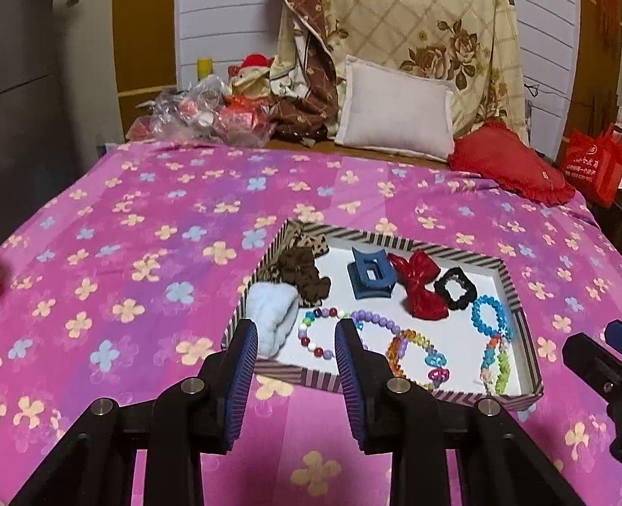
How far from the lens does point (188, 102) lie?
2.889 ft

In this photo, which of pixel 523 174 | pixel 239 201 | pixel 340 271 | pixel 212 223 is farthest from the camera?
pixel 523 174

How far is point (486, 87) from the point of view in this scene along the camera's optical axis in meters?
0.862

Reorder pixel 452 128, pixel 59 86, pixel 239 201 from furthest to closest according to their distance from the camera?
pixel 59 86, pixel 452 128, pixel 239 201

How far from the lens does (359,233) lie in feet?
1.377

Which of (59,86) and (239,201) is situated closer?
(239,201)

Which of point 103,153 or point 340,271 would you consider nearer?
point 340,271

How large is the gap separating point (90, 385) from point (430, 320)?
0.391m

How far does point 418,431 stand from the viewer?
0.196 ft

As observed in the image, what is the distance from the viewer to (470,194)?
63.7 cm

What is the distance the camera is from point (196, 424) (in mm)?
65

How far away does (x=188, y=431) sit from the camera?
60 millimetres

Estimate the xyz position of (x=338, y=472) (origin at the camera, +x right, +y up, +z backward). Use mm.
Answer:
(25, -182, -206)

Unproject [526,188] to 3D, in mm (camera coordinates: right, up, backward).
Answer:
(596, 175, -678)

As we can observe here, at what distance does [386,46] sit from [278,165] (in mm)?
679

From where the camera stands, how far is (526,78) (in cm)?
89.5

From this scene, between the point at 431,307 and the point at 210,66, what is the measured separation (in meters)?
1.170

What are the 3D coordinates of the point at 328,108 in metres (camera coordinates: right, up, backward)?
(0.062, 0.469, -0.915)

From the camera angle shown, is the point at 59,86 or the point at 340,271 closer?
the point at 340,271

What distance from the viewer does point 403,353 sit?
0.980 ft

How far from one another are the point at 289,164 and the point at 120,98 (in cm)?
106.1

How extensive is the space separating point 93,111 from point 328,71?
1198 mm

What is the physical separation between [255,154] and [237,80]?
0.439m
